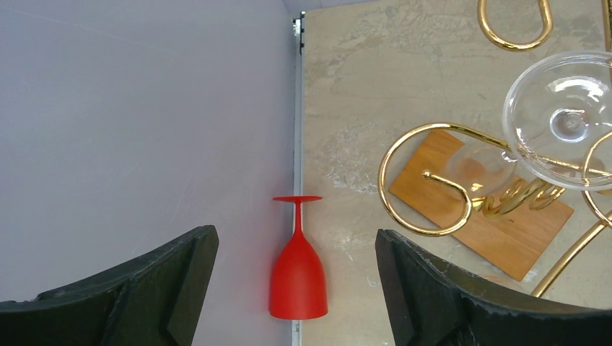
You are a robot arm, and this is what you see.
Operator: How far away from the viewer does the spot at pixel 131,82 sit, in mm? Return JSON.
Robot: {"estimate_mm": 213}
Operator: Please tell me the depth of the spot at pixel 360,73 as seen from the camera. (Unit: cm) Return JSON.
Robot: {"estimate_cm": 50.4}
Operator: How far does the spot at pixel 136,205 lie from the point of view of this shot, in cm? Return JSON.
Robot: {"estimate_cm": 21.5}
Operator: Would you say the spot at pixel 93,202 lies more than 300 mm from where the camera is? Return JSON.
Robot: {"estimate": false}
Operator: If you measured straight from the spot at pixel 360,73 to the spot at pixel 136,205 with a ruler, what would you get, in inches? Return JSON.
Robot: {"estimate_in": 15.7}
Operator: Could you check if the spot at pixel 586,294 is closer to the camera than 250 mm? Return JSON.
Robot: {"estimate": false}
